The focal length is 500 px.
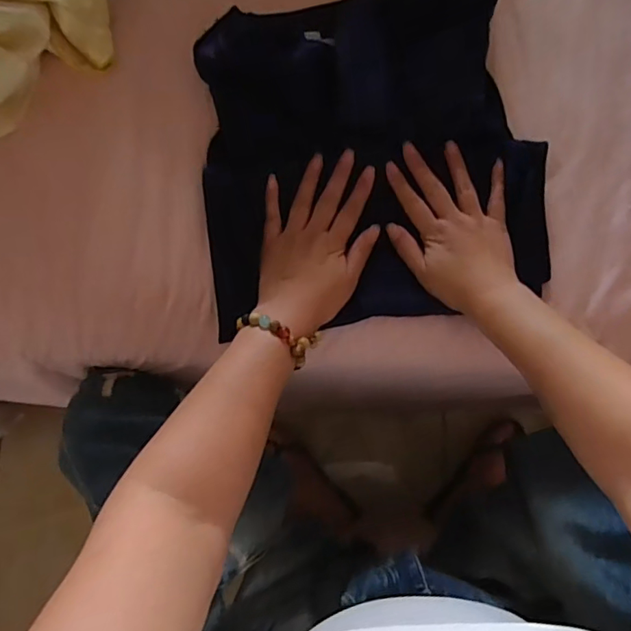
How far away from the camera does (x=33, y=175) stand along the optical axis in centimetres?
44.4

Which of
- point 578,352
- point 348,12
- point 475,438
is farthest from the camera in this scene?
point 475,438

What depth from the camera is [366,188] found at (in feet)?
1.510

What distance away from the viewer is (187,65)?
466 millimetres

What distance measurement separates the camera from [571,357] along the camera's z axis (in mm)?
352

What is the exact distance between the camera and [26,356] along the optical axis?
472 mm

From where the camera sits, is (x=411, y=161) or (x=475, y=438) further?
(x=475, y=438)

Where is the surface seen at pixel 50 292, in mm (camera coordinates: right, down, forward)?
(-234, -20, 458)

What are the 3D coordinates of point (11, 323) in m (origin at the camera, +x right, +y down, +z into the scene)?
(-0.269, 0.007, 0.460)

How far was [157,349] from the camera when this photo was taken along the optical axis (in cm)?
47.7

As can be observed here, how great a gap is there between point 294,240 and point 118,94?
0.202m

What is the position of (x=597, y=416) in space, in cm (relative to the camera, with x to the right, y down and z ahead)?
(18.8, 6.7, 32.6)

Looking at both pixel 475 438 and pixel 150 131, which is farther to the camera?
pixel 475 438

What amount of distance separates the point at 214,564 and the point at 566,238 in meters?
0.400

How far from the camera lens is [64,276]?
458mm

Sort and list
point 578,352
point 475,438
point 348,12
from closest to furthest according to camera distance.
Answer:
point 578,352, point 348,12, point 475,438

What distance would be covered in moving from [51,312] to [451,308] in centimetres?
35.7

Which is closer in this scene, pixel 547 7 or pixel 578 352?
pixel 578 352

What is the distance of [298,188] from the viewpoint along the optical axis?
462 millimetres

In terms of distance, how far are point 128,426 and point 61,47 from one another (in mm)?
324

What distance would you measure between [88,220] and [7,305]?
0.337 ft

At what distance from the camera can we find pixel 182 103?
46.7 centimetres
